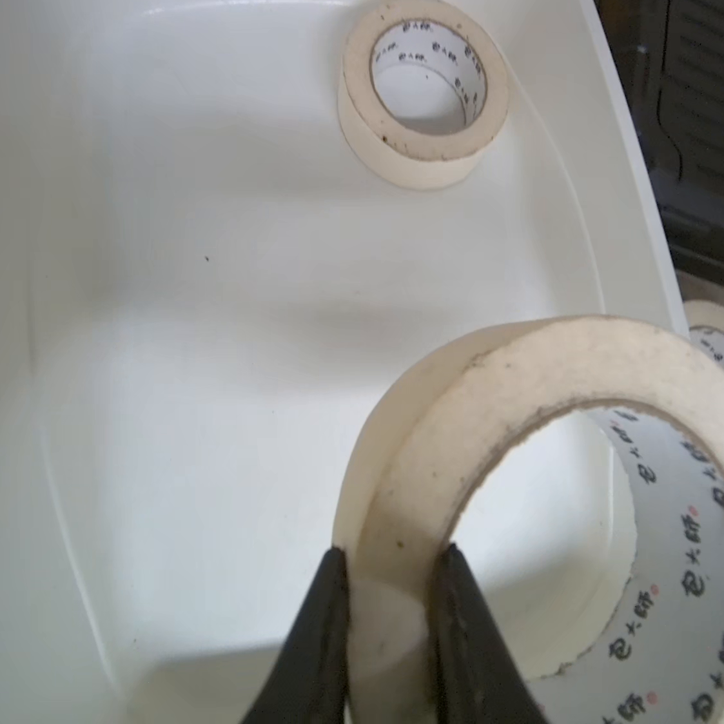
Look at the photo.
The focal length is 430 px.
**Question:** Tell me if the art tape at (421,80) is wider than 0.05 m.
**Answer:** yep

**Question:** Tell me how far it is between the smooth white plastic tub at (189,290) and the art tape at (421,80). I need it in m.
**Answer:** My estimate is 0.218 m.

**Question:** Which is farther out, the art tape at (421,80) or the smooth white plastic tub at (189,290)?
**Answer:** the art tape

